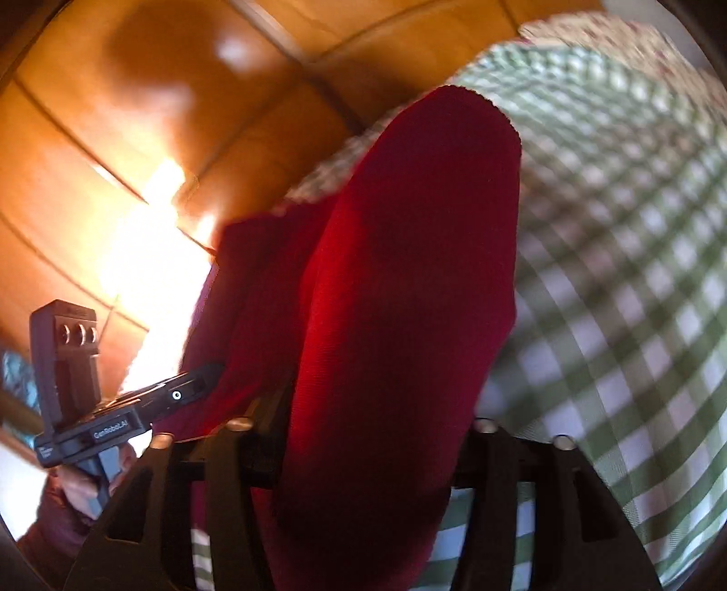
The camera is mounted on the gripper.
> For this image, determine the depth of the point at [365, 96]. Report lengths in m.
0.375 m.
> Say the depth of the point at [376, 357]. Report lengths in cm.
7.5 cm.
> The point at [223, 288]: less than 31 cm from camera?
Yes.
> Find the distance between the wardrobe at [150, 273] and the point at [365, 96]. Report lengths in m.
0.610 m.
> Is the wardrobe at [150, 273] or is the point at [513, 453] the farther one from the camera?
The wardrobe at [150, 273].
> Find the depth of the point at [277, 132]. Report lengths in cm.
39.5 cm.
